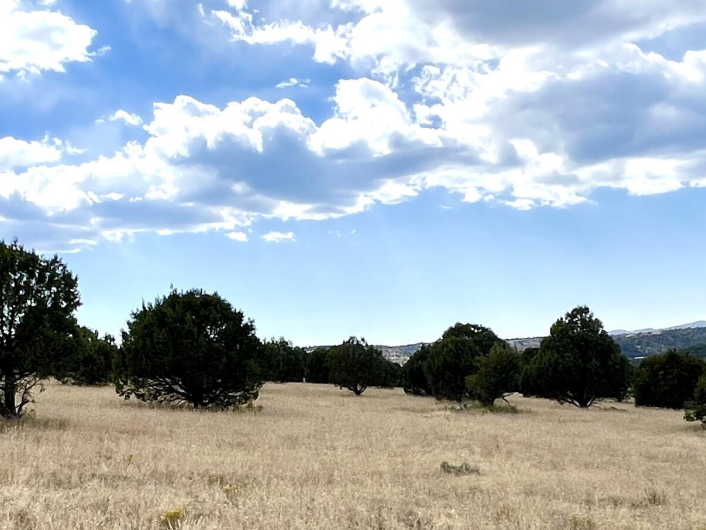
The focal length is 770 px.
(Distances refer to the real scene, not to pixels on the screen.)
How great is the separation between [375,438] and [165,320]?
17.3m

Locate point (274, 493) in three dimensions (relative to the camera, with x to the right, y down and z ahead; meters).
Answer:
(-1.27, 3.74, 12.34)

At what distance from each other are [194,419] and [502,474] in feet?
53.6

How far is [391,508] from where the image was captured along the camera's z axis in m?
11.8

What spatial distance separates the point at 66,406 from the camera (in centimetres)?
3325

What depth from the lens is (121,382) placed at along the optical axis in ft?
129

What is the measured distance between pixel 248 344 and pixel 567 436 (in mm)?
16172

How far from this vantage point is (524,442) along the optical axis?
26091 mm

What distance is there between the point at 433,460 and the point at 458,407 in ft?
95.6

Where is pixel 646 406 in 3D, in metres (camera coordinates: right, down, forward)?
(19.12, 10.24, 59.01)

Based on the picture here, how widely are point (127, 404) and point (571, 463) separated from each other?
23.8 m

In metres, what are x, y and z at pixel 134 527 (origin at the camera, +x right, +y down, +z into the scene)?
(-2.68, 3.26, 8.96)

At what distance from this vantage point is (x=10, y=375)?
24.7m

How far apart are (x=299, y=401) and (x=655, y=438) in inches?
877

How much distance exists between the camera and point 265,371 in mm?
42358

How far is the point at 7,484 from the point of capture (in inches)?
445

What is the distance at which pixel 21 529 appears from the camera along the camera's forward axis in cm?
826

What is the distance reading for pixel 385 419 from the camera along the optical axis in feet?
115
